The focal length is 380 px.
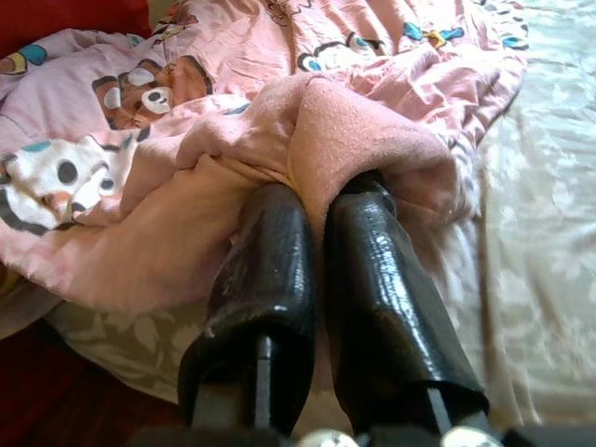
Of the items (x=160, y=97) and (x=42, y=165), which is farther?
(x=160, y=97)

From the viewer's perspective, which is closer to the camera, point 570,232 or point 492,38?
point 570,232

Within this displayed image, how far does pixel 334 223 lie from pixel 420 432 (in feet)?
0.12

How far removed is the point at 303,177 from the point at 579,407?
0.40 metres

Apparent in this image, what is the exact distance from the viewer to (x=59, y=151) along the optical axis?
1.238 ft

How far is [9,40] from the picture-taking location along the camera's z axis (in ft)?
1.79

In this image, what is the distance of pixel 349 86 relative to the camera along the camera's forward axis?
539mm

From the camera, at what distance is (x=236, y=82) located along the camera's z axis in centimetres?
55.2

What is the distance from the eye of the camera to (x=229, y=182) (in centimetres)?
10.0

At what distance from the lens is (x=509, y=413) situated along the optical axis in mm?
332

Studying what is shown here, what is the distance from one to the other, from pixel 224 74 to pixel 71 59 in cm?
24.9

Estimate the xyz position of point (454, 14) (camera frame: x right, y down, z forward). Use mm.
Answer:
(313, -400, 713)

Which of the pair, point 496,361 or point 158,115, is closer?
point 496,361

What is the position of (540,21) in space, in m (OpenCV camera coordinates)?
(0.488, -0.392, 0.724)

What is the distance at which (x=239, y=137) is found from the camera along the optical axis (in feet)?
0.32

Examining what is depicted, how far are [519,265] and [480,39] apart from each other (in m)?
0.47

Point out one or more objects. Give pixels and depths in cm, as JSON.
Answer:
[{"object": "pink cartoon-print blanket", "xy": [308, 103], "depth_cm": 9.2}, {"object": "pale floral sheet", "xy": [550, 242], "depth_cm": 42.0}]

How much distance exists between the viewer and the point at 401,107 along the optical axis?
548 mm
